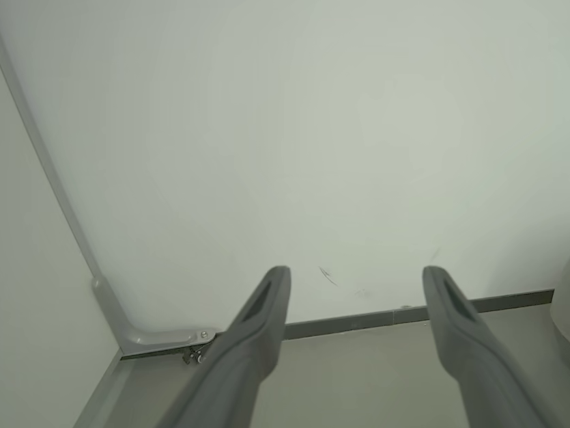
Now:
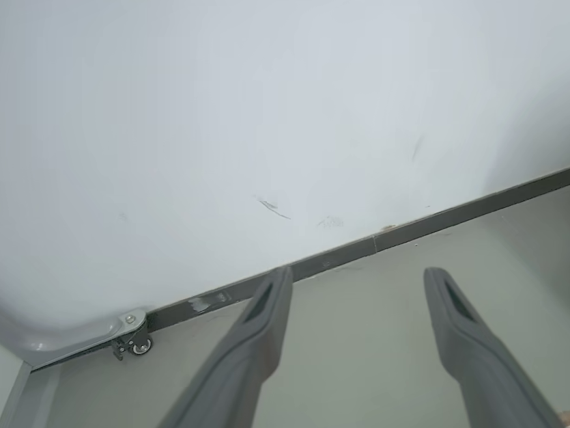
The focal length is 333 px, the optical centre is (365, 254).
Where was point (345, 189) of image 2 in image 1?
[381, 272]
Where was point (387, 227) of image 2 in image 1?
[405, 306]
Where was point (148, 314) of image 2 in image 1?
[217, 334]
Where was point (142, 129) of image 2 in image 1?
[264, 210]
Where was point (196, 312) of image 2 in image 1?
hidden
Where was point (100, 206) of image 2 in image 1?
[218, 250]
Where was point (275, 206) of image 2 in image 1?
[330, 275]
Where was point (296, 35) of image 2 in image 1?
[373, 174]
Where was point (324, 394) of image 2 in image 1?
[338, 420]
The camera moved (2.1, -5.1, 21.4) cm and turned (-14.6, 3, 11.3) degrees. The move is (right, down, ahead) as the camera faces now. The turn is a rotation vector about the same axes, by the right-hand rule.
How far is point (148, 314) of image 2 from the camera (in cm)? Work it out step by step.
Same point in image 1: (217, 334)
Lens distortion: small
With the camera's turn undone = (217, 334) rotated by (14.6, -3, -11.3) degrees = (212, 278)
Parallax in x = 212 - 148 = 64 px
Pixels from centre = 212 - 365 = -153 px
Depth = (focal length * move right - pixels from centre * move ahead) / parallax = (333 * 2.1 - (-153) * 21.4) / 64 = (699.3 - (-3274.2)) / 64 = 3973.5 / 64 = 62.1 cm
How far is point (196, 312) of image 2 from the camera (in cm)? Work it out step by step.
Same point in image 1: hidden, so can't triangulate
Estimated depth ≈ 65.9 cm
